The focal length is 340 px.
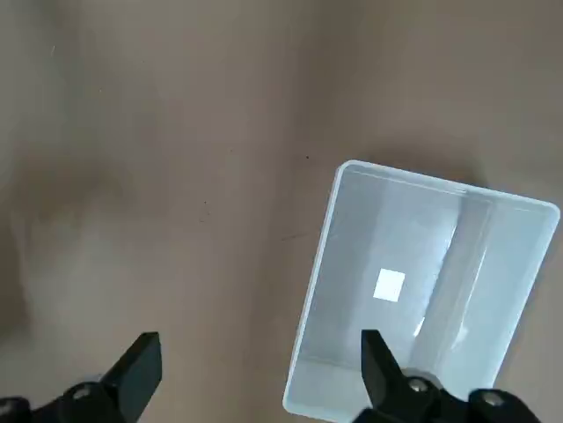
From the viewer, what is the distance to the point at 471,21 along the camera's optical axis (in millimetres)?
412

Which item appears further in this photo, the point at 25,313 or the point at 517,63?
the point at 25,313

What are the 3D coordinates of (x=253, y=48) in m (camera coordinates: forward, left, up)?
(0.433, 0.037, 0.211)

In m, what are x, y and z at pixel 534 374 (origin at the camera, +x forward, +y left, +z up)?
(0.502, -0.373, -0.239)

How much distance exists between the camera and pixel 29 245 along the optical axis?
0.51m

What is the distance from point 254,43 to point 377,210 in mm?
271

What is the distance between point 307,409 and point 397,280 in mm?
209

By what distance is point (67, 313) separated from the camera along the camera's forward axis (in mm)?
527

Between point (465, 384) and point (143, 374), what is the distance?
465mm

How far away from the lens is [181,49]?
0.44 metres

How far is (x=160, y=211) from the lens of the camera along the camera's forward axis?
48.5cm

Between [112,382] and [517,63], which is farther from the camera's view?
[517,63]

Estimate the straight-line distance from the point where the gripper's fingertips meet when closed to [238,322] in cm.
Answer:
37.9

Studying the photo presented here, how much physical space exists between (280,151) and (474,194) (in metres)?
0.27

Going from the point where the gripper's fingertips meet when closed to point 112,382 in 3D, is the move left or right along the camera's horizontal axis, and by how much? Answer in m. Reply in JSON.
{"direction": "left", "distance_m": 0.045}

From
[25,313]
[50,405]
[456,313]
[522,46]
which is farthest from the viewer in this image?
[25,313]

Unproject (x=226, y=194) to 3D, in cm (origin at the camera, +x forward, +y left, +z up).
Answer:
(47.4, 7.8, 2.6)

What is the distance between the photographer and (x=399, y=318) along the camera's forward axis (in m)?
0.50

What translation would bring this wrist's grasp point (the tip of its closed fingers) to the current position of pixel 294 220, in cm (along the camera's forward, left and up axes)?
(32.1, -2.5, 4.4)

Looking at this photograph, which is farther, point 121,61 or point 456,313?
point 456,313

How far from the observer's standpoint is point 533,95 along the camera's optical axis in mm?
425

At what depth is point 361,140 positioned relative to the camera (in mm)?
449

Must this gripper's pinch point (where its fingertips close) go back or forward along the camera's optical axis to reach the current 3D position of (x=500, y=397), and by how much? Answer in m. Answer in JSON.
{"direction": "back", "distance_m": 0.068}

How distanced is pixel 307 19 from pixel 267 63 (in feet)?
0.23

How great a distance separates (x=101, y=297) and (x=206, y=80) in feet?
1.18

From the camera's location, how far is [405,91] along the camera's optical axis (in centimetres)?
43.3

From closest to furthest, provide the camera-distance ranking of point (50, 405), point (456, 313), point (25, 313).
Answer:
point (50, 405) < point (456, 313) < point (25, 313)
